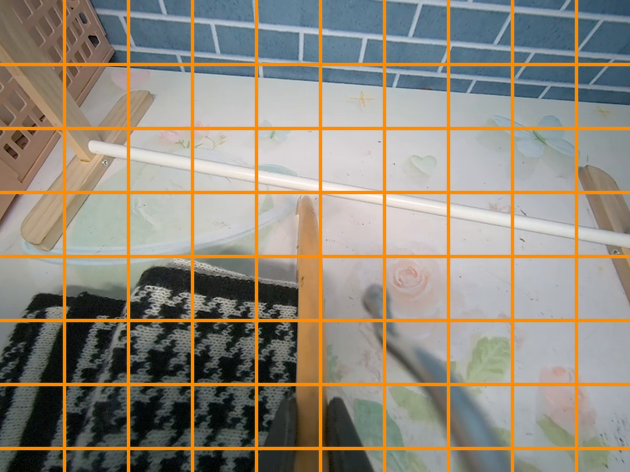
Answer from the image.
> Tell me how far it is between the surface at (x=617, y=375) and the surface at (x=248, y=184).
Roughly 0.385 metres in a straight line.
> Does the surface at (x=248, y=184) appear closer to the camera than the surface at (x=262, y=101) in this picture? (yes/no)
Yes.
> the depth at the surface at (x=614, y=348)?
Its depth is about 0.239 metres.
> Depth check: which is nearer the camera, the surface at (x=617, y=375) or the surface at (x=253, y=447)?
The surface at (x=253, y=447).
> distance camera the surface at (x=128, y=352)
Depth: 0.172 metres.
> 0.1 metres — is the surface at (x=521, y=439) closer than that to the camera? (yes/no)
No.
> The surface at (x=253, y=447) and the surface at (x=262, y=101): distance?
I get 0.371 metres.
